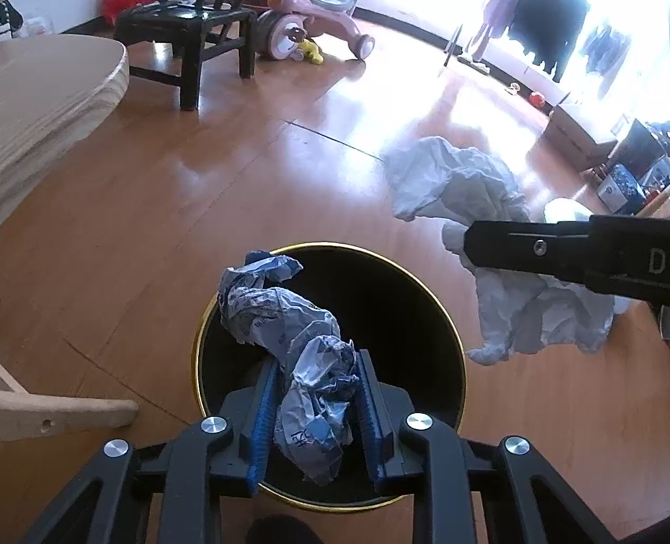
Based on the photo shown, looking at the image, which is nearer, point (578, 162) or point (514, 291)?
point (514, 291)

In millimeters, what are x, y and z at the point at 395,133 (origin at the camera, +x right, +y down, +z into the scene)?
(212, -474, 1031)

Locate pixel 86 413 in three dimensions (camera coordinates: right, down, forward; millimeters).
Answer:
(-262, 151, 246)

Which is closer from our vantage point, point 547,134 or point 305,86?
point 305,86

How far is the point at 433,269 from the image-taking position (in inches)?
28.15

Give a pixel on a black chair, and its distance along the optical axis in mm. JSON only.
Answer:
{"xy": [191, 28], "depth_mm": 642}

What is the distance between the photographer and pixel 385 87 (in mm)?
1282

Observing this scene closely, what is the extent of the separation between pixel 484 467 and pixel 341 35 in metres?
1.767

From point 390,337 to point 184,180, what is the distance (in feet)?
1.857

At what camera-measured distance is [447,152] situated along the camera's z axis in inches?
5.36

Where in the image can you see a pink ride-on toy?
(308,23)

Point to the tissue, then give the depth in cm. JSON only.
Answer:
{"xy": [461, 177], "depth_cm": 12.8}

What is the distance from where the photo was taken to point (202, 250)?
57.1 centimetres

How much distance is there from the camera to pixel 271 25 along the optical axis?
38.99 inches

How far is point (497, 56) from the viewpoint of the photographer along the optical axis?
83.62 inches

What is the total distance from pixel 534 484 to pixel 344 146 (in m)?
0.933

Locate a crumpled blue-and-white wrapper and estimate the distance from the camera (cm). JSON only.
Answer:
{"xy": [281, 309], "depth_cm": 11.6}

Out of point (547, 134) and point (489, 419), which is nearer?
point (489, 419)

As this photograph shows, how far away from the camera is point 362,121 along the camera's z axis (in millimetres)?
1018

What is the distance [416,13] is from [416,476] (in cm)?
323.5

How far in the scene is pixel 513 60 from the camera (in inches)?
81.56
